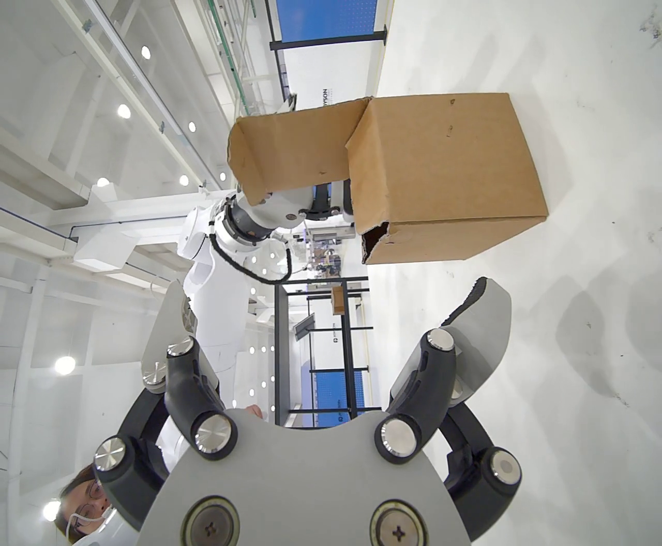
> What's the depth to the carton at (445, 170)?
The camera is 128 millimetres from the carton at (445, 170).
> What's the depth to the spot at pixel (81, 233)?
The camera is 2789 millimetres from the spot at pixel (81, 233).
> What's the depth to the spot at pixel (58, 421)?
The camera is 2596 millimetres from the spot at pixel (58, 421).
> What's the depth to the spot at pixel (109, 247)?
The camera is 2842 millimetres from the spot at pixel (109, 247).
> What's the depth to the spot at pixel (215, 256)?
The camera is 310 millimetres from the spot at pixel (215, 256).
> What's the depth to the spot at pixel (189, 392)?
The camera is 70 millimetres from the spot at pixel (189, 392).
